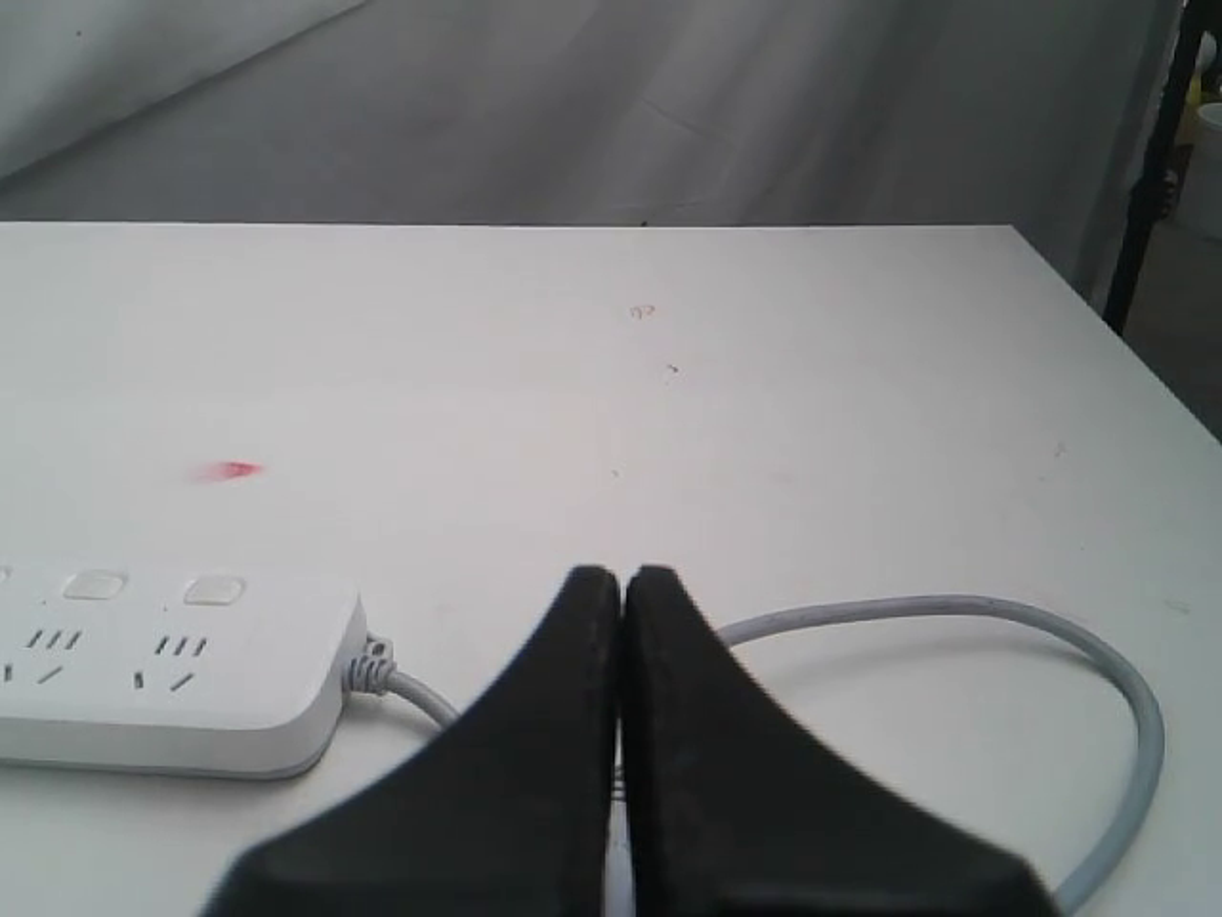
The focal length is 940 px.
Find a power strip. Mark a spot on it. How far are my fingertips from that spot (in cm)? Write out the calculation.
Where the fingertips would meet: pixel (620, 681), depth ≈ 12.0 cm
Power strip: pixel (163, 669), depth ≈ 30.1 cm
Ahead = object depth − fingertip depth = 30.1 − 12.0 = 18.1 cm
Right of the fingertips ≈ -14.3 cm
Down from the fingertips ≈ 4.6 cm
Straight-line distance = √(ahead² + right² + down²) = √(18.1² + (-14.3)² + 4.6²) = 23.5 cm
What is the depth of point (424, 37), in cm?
87.5
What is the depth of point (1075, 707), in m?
0.33
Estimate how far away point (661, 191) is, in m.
0.97
